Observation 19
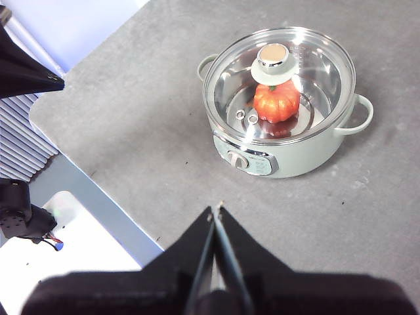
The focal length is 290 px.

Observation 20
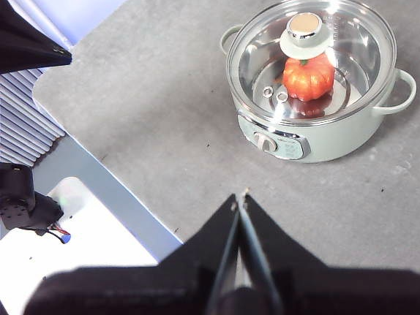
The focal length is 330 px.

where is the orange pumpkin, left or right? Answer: right
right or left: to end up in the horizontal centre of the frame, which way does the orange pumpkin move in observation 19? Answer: left
